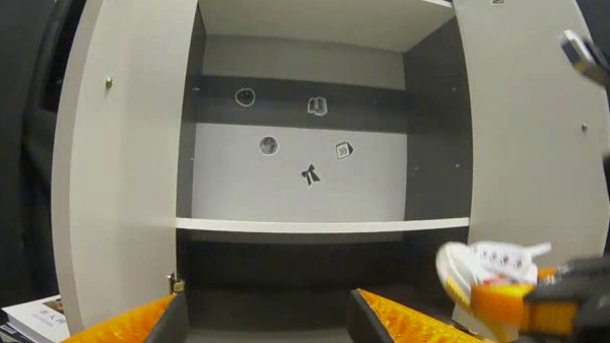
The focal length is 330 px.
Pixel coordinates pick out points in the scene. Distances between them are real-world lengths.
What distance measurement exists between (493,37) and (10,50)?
42.82 inches

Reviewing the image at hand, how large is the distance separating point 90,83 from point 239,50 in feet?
1.88

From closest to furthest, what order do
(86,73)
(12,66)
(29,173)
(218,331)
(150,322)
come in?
(150,322), (86,73), (218,331), (12,66), (29,173)

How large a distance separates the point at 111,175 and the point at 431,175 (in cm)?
56.5

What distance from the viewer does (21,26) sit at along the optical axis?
1.819ft

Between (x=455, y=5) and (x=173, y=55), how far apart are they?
490 millimetres

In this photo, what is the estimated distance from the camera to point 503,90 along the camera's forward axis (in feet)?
1.26

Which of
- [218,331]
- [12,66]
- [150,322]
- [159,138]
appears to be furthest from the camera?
[12,66]

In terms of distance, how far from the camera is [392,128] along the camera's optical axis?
2.383ft

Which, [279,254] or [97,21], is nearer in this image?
[97,21]

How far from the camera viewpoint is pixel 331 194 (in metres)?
0.70

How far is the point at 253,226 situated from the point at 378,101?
1.596 feet

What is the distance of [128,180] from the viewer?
218mm

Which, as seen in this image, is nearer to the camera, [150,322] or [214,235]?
[150,322]

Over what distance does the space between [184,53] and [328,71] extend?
396 mm

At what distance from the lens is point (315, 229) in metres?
0.39

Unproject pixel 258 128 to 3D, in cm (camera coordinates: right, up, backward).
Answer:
(-9.8, 10.3, -67.5)

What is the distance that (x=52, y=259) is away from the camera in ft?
2.26

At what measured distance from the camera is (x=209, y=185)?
660 millimetres

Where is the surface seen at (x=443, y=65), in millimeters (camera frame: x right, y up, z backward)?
(272, 228, -559)

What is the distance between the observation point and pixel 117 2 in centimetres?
15.9

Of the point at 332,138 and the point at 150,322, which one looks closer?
the point at 150,322

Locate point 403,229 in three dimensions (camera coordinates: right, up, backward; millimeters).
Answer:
(132, -89, -413)
